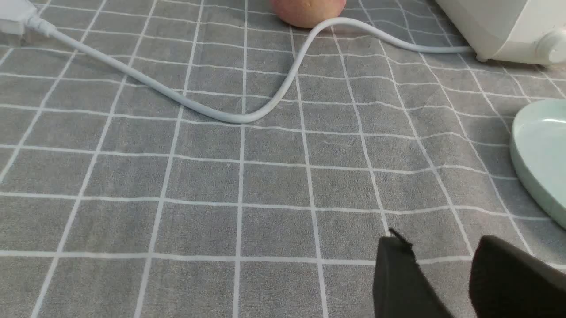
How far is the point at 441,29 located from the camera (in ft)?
1.543

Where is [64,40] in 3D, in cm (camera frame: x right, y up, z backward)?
(-17.3, 9.7, -31.4)

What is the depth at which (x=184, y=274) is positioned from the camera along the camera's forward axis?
199mm

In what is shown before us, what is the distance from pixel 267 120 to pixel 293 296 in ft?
0.461

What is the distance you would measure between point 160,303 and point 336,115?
7.90 inches

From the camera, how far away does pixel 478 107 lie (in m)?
0.370

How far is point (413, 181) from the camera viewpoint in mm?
286

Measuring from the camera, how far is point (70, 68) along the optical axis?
294 millimetres

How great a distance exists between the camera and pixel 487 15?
0.422 metres

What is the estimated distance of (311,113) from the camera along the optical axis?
319 millimetres

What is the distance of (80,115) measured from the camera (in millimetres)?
262

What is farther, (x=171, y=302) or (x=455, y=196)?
(x=455, y=196)

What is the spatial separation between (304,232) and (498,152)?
0.634 feet

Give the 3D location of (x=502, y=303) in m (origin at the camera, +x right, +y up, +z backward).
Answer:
(0.053, -0.034, -0.099)

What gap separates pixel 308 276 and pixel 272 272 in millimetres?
20

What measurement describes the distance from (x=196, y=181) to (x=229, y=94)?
9.4 centimetres

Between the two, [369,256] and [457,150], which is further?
[457,150]

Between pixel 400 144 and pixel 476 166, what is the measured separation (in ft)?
0.193

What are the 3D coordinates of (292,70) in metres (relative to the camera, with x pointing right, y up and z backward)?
(0.006, 0.082, -0.352)

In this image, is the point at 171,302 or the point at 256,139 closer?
the point at 171,302

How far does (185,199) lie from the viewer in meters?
0.230
